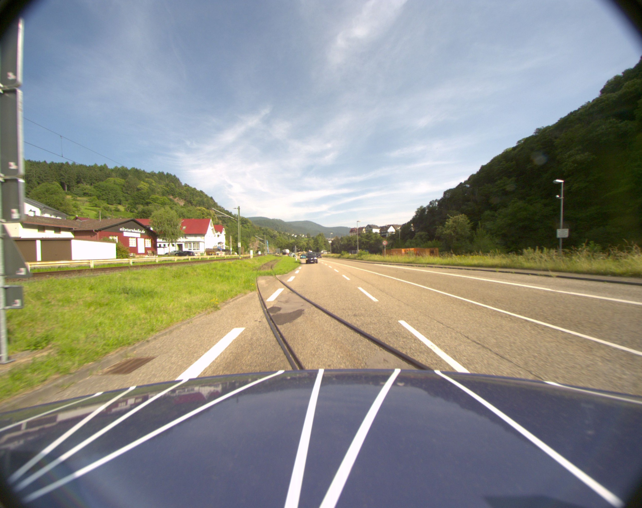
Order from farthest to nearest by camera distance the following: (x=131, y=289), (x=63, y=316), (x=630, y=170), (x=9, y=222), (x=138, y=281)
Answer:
1. (x=630, y=170)
2. (x=138, y=281)
3. (x=131, y=289)
4. (x=63, y=316)
5. (x=9, y=222)

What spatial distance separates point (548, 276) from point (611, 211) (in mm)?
88000

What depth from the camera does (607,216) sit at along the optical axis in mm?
65493

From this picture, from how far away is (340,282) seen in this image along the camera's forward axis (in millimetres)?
12627

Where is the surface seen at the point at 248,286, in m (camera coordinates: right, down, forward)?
(-3.59, 1.47, 10.95)

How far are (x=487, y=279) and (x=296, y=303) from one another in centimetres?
954

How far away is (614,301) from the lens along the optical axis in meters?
5.93

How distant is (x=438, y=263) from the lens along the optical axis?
19.7 metres

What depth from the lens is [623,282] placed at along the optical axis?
8.15 meters

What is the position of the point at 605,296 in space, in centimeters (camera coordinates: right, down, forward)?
(832, 117, 663)

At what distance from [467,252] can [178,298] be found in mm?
43169

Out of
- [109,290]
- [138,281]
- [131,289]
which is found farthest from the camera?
[138,281]

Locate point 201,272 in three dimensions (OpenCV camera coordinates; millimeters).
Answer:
(-7542, 975, 14053)

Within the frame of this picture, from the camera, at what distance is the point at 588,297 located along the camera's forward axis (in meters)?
6.60

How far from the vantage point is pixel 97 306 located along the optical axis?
18.7ft

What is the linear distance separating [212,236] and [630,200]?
119803 mm

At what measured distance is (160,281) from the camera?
972cm

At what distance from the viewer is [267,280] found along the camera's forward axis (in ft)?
49.9

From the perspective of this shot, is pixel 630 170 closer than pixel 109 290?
No

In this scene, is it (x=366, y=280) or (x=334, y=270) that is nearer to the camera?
(x=366, y=280)

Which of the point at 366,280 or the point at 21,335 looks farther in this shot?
the point at 366,280

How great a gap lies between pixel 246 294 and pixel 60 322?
5597 millimetres

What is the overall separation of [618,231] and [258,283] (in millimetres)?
97053
